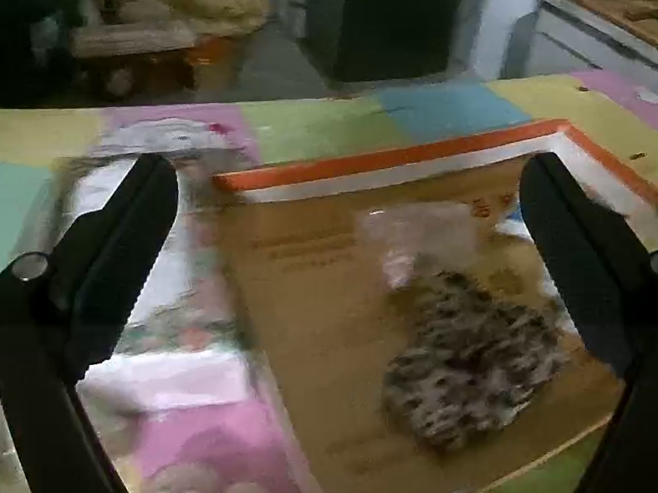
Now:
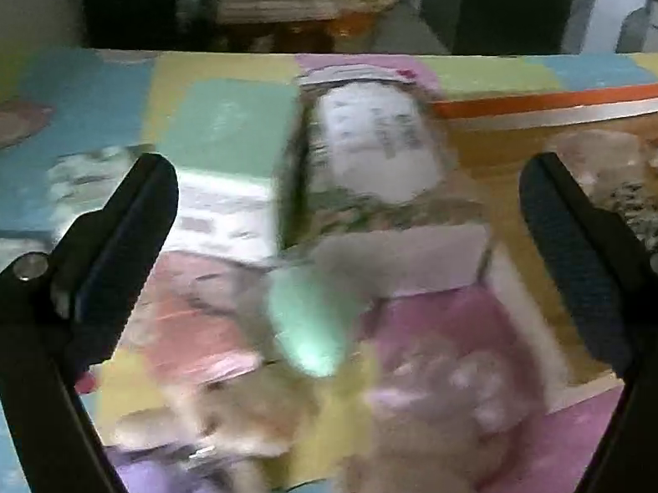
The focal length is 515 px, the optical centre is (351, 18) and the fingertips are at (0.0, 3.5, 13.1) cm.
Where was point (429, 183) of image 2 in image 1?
[168, 298]
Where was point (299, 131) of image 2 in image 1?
[53, 222]
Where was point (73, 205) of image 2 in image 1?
out of view
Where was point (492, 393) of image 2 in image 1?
out of view
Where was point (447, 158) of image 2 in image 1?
[202, 261]
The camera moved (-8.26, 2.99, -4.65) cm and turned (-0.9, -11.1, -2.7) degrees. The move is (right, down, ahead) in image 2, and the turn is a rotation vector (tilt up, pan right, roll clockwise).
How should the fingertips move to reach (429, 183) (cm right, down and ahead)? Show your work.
Match in image 1: (168, 298)
Lens distortion: too large to triangulate
Depth ≈ 24.2 cm
Right of the camera ≈ 3.8 cm
Down from the camera ≈ 8.1 cm
From the fingertips = (right, down, depth) - fingertips = (3.8, 8.1, 24.2) - (0.0, 3.5, 13.1) = (3.8, 4.6, 11.1) cm
Between the fingers? no
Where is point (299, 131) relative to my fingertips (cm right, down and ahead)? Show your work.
Match in image 1: (53, 222)
Lens distortion: too large to triangulate
Depth ≈ 27.9 cm
Right of the camera = (x - centre x) * depth / focal length = (299 - 351) * 27.9 / 515 = -2.8 cm
Down from the camera = (y - centre y) * depth / focal length = (131 - 18) * 27.9 / 515 = 6.1 cm
From the fingertips = (right, down, depth) - fingertips = (-2.8, 6.1, 27.9) - (0.0, 3.5, 13.1) = (-2.8, 2.6, 14.8) cm
Between the fingers? no
